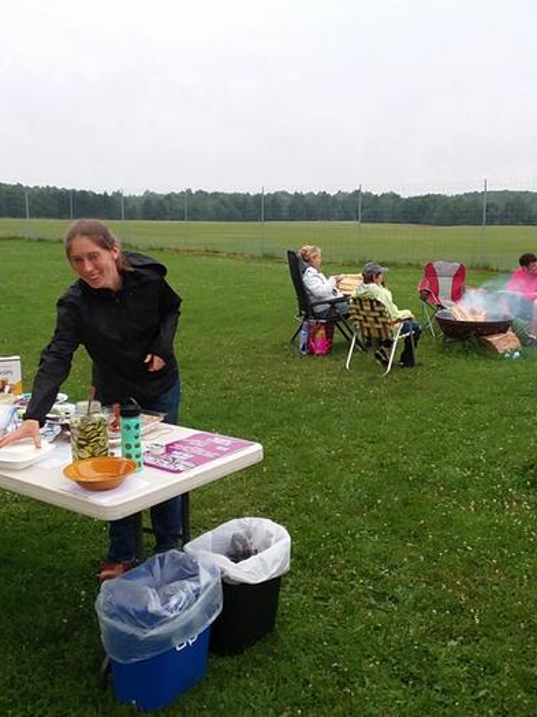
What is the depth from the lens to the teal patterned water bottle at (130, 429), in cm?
240.6
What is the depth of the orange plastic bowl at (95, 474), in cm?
227.1
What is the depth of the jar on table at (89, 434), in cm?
236.9
